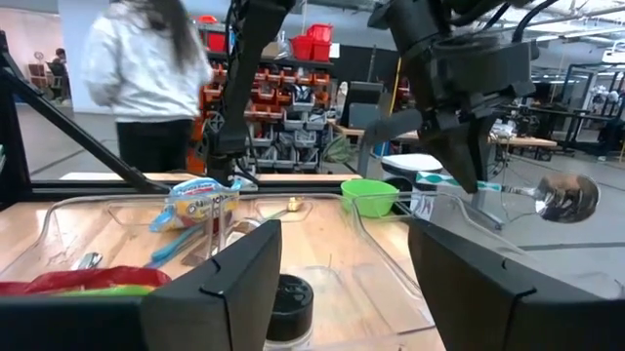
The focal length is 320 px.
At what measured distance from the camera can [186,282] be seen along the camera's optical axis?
6.2 centimetres

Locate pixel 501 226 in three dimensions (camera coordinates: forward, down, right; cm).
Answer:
(275.4, 42.8, 164.9)

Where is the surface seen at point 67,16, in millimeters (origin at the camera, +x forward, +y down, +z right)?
(4438, -2306, -3497)

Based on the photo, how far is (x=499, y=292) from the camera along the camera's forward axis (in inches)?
2.43

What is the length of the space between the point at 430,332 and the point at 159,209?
0.51m

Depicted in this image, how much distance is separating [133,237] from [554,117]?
6396mm

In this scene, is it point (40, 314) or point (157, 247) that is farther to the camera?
point (157, 247)

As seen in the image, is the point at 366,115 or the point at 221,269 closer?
the point at 221,269

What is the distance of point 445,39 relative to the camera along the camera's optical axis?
0.29m

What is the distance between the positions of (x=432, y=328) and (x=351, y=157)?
3954mm

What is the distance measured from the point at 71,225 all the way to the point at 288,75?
6.107 feet

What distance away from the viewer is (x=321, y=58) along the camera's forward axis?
220.2cm

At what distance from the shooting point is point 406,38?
0.31 metres

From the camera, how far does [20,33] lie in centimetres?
446.4

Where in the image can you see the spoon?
[528,191]

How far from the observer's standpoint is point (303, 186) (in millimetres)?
739

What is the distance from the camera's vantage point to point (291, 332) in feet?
0.66

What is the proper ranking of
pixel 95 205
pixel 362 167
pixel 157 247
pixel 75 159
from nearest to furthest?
1. pixel 157 247
2. pixel 95 205
3. pixel 362 167
4. pixel 75 159
